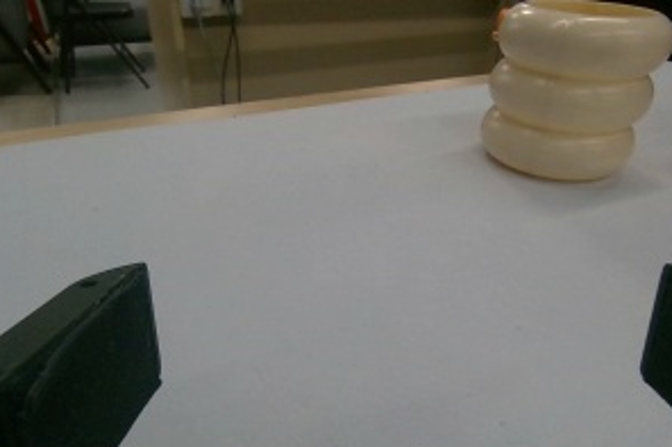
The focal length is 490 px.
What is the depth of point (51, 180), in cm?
31.9
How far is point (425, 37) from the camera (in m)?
1.72
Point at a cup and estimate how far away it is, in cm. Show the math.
Position in the image: (575, 94)
Opposite edges: (490, 79), (650, 100)
Size in pixels = sqrt((650 - 490)^2 + (100 - 79)^2) = 161 px
True size: about 9.9 cm
Distance = focal length * true size / size in pixels = 490 * 9.9 / 161 = 30.1 cm
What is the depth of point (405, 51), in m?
1.71
